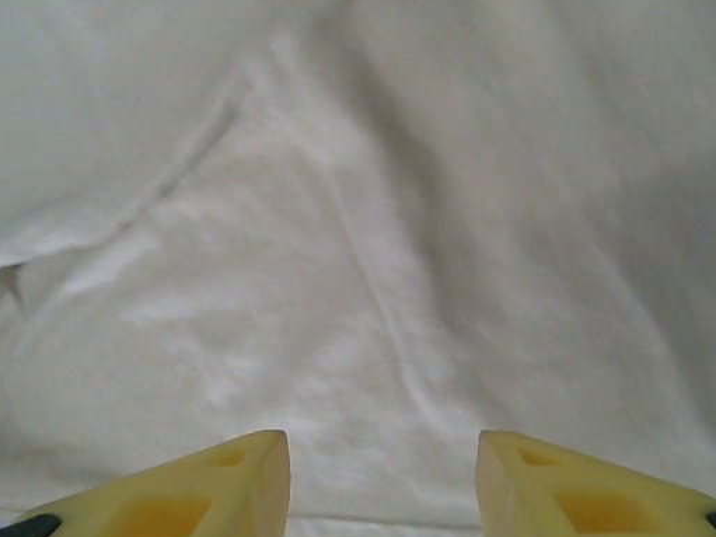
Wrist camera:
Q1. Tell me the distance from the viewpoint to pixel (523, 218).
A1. 18.0 centimeters

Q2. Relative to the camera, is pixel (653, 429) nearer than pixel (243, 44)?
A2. yes

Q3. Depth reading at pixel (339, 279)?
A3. 24.0 centimeters

